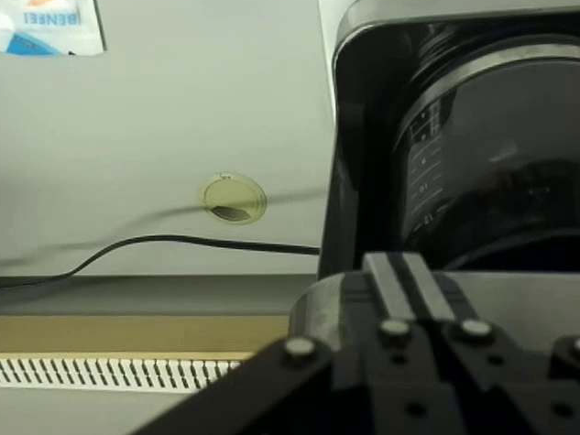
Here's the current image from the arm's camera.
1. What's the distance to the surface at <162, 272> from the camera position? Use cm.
80.4cm or so.
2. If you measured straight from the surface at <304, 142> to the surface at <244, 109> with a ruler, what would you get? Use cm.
It comes to 6.6cm.
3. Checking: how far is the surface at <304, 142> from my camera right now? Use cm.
About 65.0cm from the camera.
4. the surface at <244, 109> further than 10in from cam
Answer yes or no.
Yes.
